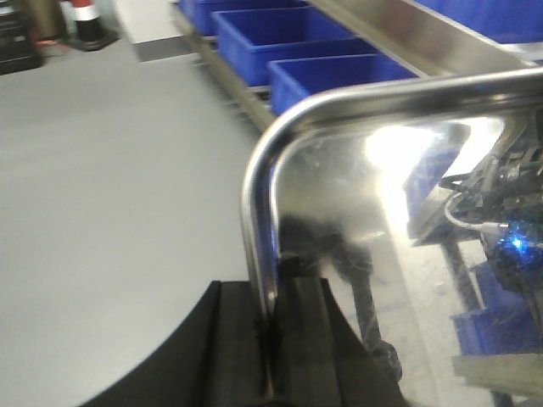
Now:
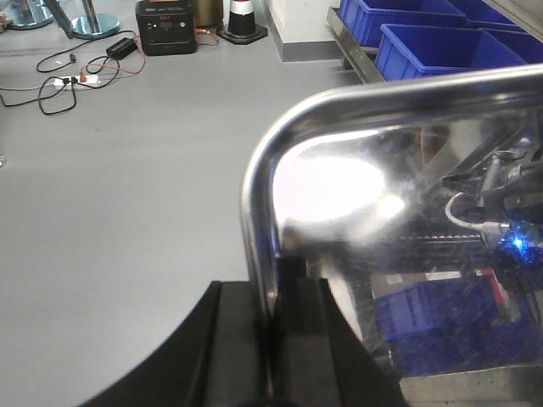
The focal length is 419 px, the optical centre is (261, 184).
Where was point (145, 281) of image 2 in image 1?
[18, 307]
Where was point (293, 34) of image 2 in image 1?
[143, 33]
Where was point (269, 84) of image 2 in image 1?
[128, 86]
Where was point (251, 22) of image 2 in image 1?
[98, 27]
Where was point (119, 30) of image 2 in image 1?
out of view
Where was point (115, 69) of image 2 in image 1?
out of view
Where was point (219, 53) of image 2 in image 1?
[70, 63]
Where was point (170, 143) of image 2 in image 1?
[27, 163]
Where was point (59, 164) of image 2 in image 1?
out of view
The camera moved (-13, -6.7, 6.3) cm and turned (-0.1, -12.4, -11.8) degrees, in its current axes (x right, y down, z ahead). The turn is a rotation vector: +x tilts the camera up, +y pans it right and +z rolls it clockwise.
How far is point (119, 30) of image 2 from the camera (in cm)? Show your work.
Same point in image 1: out of view, so can't triangulate
Estimated depth ≈ 262.3 cm
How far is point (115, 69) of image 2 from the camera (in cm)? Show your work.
Same point in image 1: out of view, so can't triangulate
Estimated depth ≈ 228.1 cm
